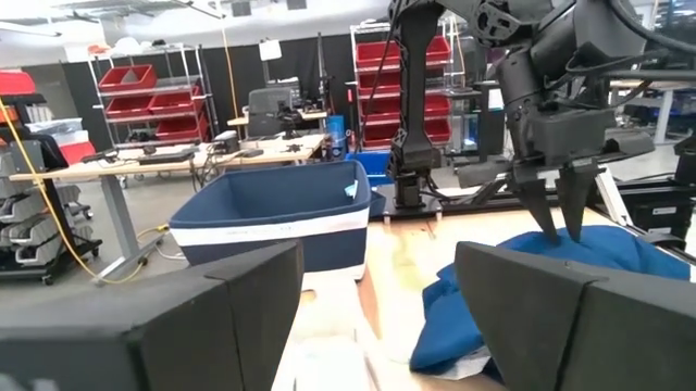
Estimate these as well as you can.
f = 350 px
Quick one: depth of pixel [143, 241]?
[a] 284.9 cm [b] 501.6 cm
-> a
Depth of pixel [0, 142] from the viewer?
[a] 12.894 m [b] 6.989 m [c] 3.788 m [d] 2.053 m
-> d
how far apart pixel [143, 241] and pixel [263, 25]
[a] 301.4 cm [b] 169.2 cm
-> a
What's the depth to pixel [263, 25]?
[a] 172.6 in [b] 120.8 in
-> a
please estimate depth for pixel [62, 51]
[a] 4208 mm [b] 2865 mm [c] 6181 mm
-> a
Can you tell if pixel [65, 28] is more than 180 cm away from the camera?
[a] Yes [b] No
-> a
